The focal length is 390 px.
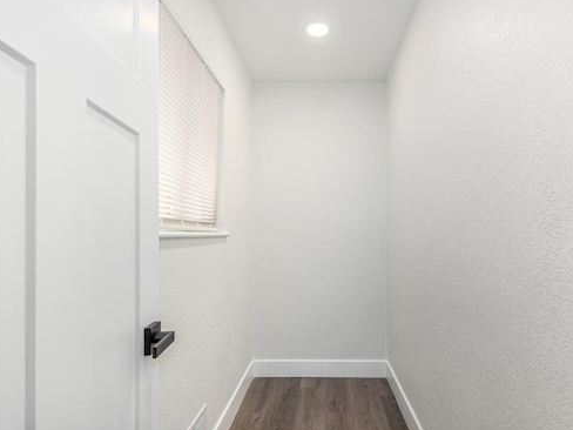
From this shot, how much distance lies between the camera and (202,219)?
2070 millimetres

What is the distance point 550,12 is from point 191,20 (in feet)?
4.87

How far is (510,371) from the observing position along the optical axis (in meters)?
1.03

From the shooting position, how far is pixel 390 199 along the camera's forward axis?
2.93 meters

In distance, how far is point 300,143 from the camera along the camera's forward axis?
10.6ft

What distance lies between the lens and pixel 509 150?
1.04 metres

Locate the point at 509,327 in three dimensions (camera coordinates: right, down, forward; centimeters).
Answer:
(62, 31, 104)

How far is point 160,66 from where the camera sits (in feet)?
4.91

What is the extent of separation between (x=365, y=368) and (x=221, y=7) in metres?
2.72

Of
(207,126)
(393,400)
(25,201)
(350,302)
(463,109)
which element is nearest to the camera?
(25,201)

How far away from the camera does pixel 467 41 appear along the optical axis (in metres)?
1.36

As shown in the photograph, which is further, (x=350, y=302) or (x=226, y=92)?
(x=350, y=302)

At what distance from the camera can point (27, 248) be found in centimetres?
55

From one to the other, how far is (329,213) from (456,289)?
5.76 ft

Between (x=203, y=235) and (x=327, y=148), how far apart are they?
1.63m

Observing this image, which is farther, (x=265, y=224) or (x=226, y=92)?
(x=265, y=224)

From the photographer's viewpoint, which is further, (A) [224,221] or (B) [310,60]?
(B) [310,60]

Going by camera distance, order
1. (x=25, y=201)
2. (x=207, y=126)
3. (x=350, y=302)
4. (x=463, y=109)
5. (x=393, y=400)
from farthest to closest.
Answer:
(x=350, y=302), (x=393, y=400), (x=207, y=126), (x=463, y=109), (x=25, y=201)

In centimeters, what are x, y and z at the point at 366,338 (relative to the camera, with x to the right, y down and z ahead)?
(66, 101, 312)

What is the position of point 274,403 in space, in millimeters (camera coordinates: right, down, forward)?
(-78, 1285, 2653)

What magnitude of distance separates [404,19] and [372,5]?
0.25 meters

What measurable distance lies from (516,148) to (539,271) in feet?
1.10

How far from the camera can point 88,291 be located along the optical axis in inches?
27.0
